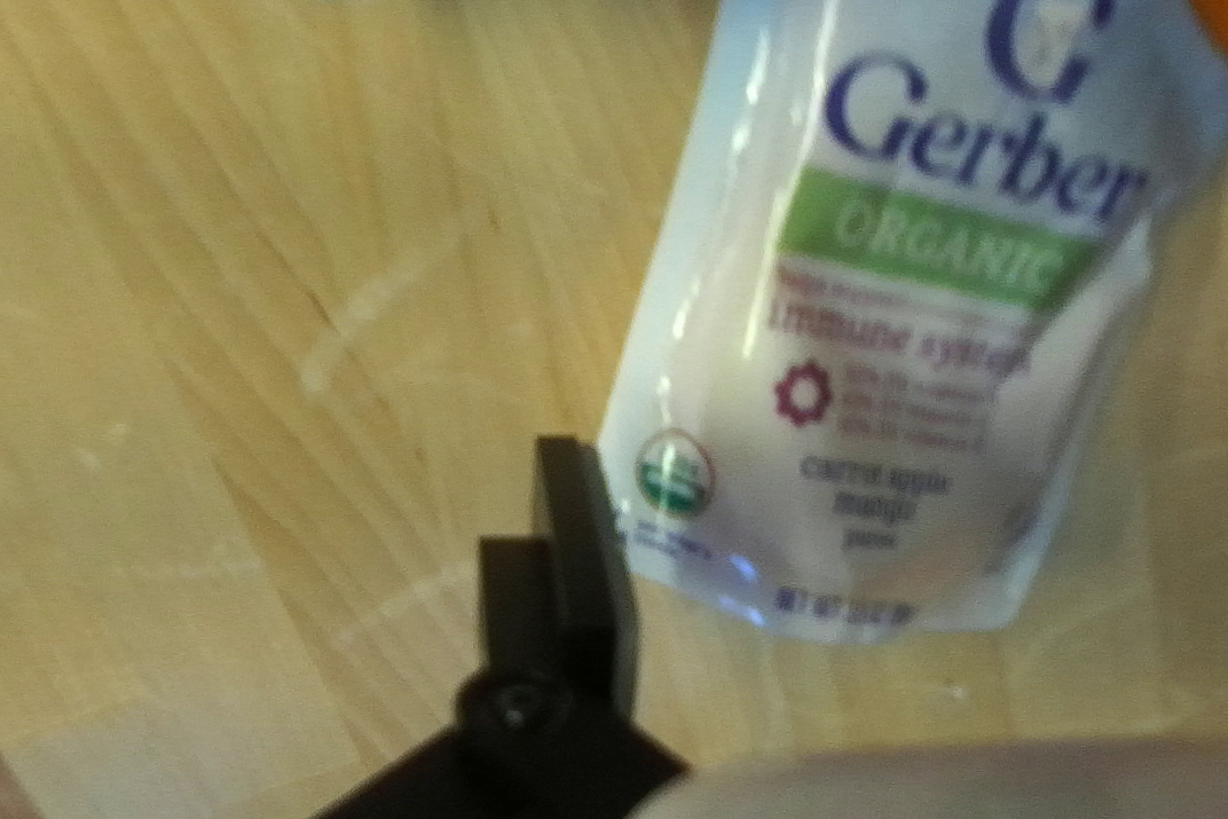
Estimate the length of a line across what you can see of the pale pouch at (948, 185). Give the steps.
Actual span ≈ 6.8 cm
Edge pixels: (709, 62), (1147, 288)
Span in pixels = √((1147 − 709)² + (288 − 62)²) = 493 px
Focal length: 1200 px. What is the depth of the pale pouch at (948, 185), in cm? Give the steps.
Distance = focal length × actual span / span in pixels = 1200 × 6.8 / 493 = 16.6 cm
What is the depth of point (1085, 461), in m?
0.197
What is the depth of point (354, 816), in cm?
10.9
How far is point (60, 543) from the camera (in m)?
0.188
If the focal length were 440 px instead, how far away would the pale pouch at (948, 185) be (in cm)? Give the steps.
Distance = focal length × actual span / span in pixels = 440 × 6.8 / 493 = 6.1 cm
